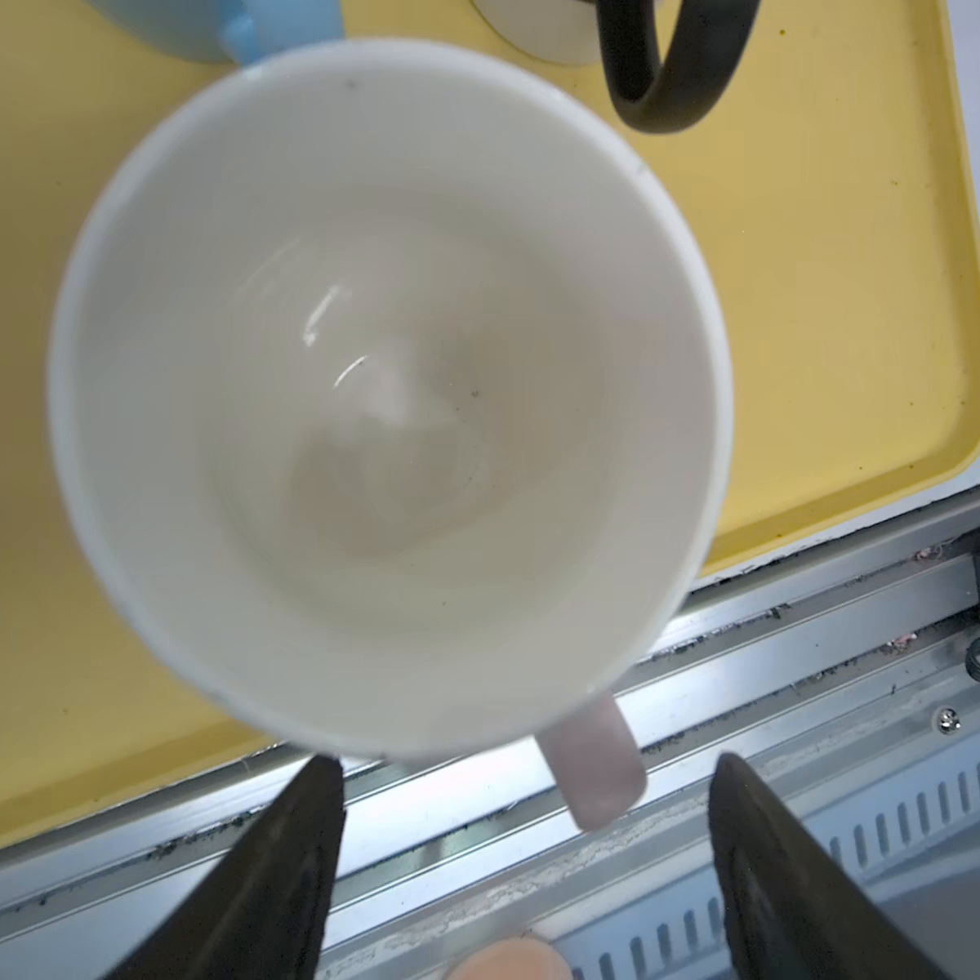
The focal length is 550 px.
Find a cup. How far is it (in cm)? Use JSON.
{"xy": [390, 362], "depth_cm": 14.6}
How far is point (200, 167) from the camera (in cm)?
6.3
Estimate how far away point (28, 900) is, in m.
0.152
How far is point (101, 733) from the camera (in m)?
0.150
